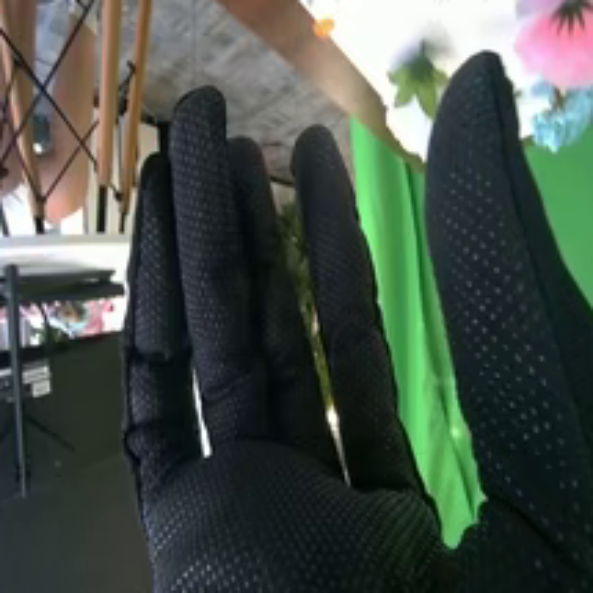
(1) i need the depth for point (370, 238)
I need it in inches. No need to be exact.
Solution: Roughly 57 in.
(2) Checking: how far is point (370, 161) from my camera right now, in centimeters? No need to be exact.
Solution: Roughly 141 cm.
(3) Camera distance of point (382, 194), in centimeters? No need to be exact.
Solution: Approximately 140 cm.
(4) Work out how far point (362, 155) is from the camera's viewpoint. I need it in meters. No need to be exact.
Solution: Point (362, 155) sits about 1.44 m away.
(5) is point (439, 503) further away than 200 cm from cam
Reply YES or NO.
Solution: NO.
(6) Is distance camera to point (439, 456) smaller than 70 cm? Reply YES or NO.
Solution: NO.
